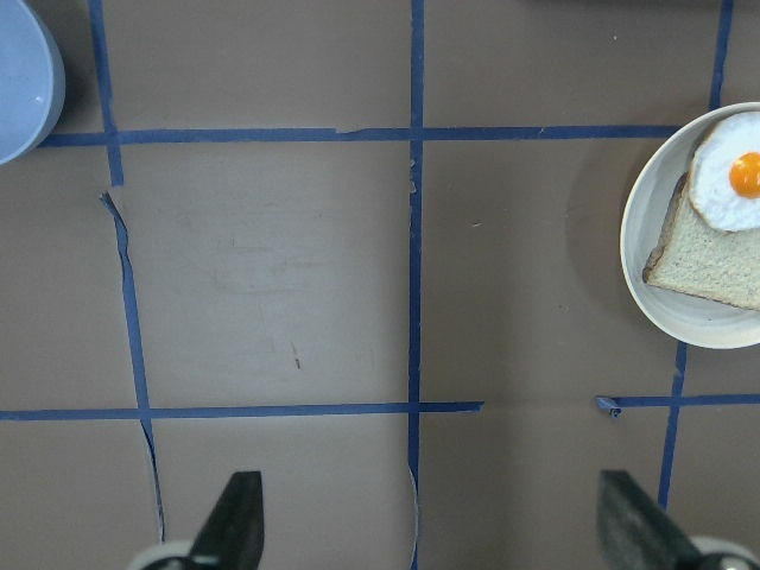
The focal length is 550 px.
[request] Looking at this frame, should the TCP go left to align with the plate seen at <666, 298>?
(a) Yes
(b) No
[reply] (b) No
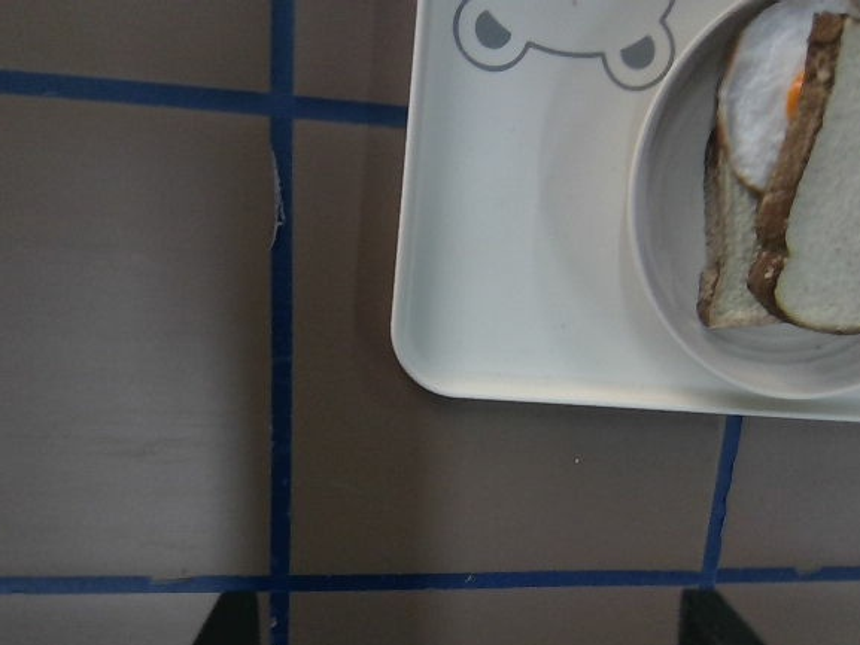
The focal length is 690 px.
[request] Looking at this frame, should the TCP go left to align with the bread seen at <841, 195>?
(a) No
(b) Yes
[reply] (a) No
